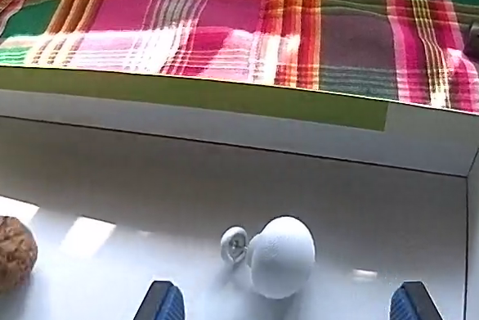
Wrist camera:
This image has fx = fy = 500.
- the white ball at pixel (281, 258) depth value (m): 0.147
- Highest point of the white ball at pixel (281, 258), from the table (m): 0.027
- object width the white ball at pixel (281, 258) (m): 0.020
